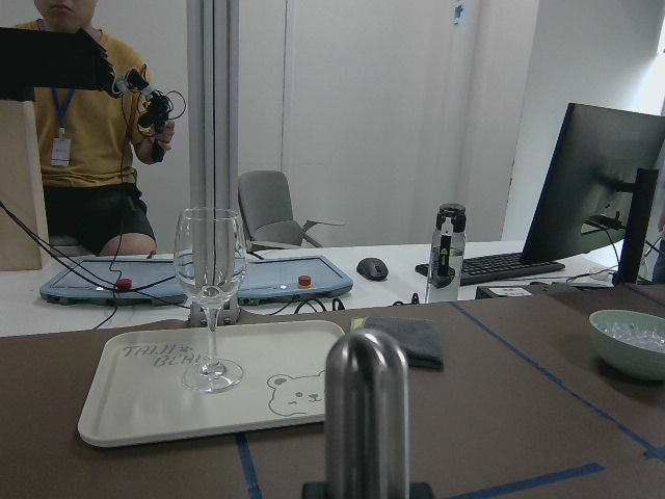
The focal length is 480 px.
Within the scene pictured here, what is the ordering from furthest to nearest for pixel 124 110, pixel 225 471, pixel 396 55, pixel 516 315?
pixel 396 55, pixel 124 110, pixel 516 315, pixel 225 471

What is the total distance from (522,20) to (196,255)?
2312 mm

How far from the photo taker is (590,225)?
108.3 cm

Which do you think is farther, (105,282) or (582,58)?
(582,58)

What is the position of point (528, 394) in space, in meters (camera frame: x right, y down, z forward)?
(0.231, 0.168, 0.571)

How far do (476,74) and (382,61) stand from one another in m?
0.538

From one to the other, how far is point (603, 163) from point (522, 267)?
430mm

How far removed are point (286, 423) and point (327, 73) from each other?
2472 mm

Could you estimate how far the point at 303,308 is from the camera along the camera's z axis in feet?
3.403

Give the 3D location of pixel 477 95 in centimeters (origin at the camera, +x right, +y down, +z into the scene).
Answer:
(75.7, -82.5, 253.7)

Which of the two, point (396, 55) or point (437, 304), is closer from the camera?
point (437, 304)

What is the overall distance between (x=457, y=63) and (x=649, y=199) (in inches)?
69.75

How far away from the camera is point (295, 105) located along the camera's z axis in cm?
265.8

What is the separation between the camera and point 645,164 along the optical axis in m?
1.149

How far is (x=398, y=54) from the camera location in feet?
9.087

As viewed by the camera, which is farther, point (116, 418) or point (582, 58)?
point (582, 58)

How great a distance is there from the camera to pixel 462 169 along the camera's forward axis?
267.3 centimetres

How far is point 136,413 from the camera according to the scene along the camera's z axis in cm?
49.2

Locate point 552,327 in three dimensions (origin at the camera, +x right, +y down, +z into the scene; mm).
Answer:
(346, 119, 762)

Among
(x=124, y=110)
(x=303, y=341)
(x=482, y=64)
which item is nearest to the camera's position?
(x=303, y=341)

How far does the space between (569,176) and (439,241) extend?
28.1 cm

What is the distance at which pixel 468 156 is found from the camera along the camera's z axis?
262.6cm

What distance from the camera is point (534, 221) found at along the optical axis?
0.950 m
